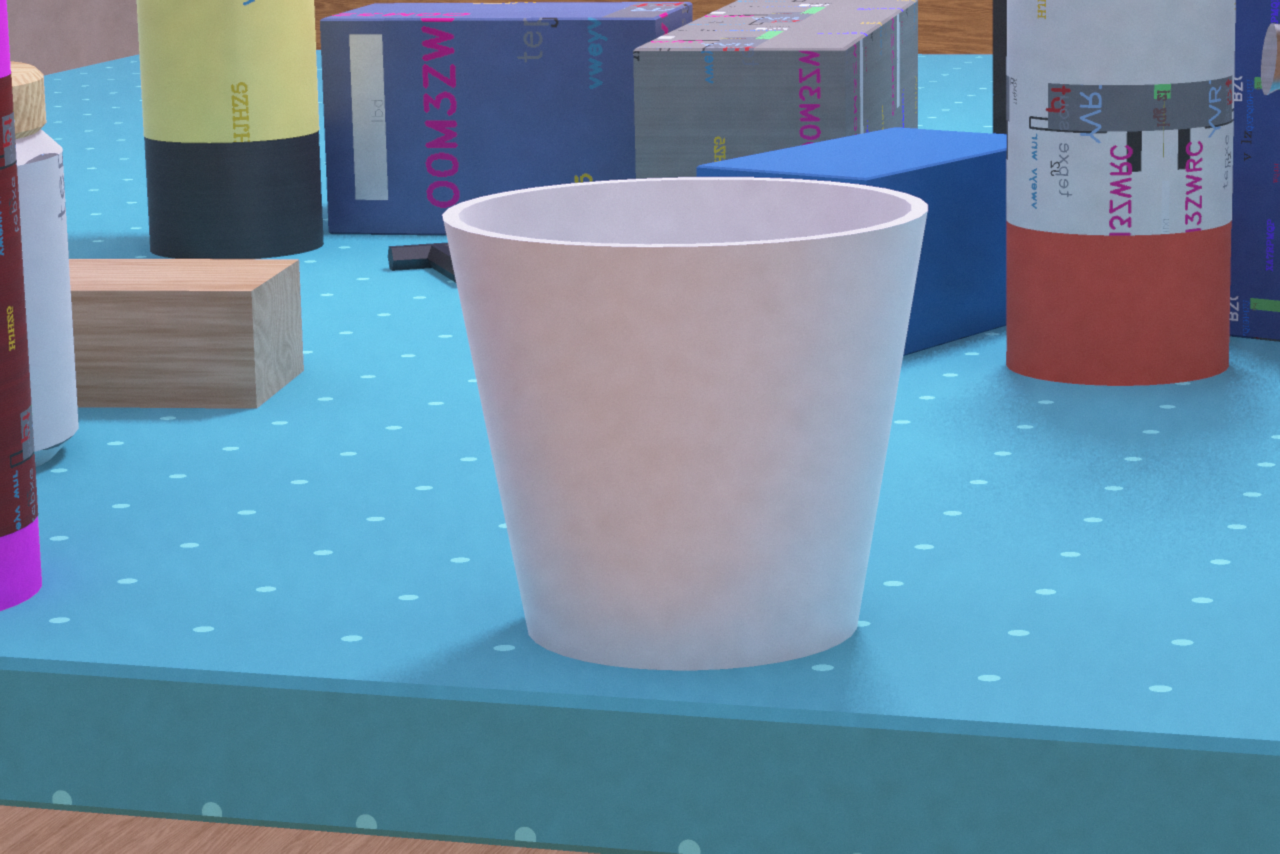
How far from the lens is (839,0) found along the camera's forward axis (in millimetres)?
1226

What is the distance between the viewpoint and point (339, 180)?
1.137m

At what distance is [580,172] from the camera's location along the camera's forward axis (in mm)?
1118

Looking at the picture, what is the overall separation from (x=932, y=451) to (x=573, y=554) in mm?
198

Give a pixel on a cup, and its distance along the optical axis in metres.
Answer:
(688, 405), 0.576 metres

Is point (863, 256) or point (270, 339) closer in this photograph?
point (863, 256)

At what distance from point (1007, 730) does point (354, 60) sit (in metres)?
0.617

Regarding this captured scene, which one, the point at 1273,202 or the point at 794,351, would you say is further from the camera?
the point at 1273,202

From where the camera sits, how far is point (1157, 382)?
84.8 centimetres

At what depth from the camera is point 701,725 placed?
574 mm

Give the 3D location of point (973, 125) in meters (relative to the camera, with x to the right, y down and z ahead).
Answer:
(0.147, -0.133, 1.423)

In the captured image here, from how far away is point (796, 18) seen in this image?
3.774ft

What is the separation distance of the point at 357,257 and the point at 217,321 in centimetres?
25.3

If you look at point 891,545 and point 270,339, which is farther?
point 270,339

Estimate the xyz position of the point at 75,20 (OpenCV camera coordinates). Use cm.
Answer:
(-86.7, -62.5, 494.7)

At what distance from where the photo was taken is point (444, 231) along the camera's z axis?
1.133 metres

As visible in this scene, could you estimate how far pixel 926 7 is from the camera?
427.4cm

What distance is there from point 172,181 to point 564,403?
1.742 ft
